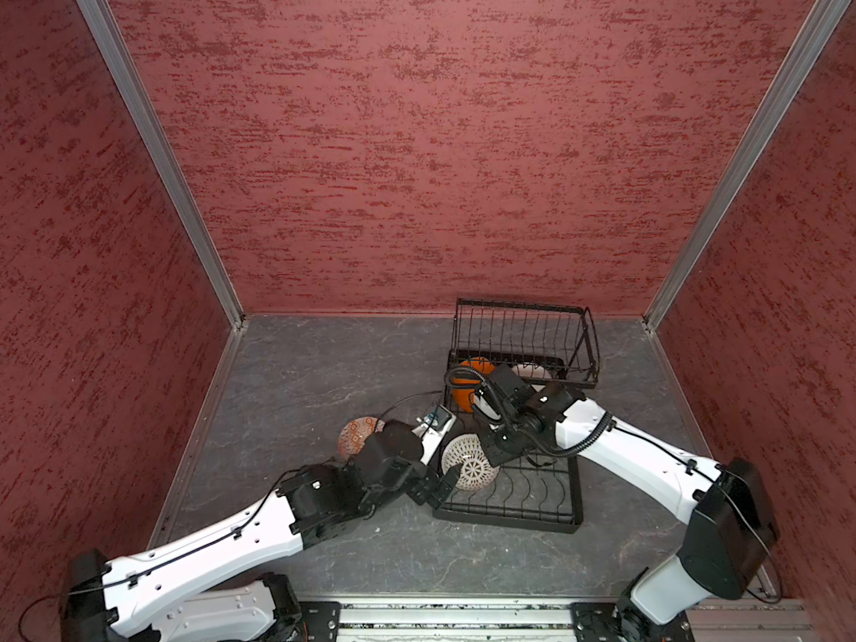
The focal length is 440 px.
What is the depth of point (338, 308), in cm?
126.4
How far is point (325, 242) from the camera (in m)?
1.084
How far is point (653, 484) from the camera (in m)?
0.495
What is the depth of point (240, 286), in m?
1.191
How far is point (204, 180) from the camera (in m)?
0.962
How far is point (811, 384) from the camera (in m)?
0.765
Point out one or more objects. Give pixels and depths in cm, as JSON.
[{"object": "black wire dish rack", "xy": [541, 489], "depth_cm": 90.6}, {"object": "aluminium base rail", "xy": [370, 626], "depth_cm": 76.3}]
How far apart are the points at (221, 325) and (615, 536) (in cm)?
110.5
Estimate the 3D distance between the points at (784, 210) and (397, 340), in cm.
87.4
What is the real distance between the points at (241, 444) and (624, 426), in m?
0.806
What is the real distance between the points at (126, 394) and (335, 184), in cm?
59.6
